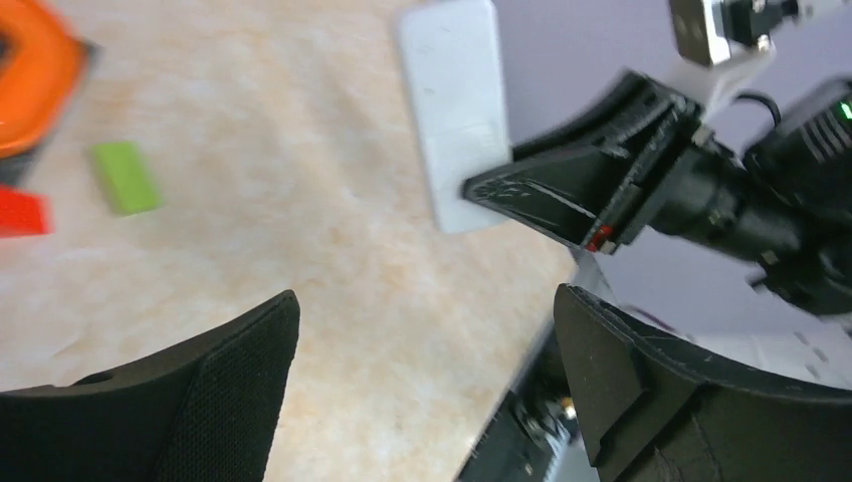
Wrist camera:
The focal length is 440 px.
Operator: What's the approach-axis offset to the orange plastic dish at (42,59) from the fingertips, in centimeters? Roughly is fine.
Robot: I'd say 19cm.
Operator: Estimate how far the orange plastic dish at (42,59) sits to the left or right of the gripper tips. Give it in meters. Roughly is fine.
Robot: Best guess: 0.25m left.
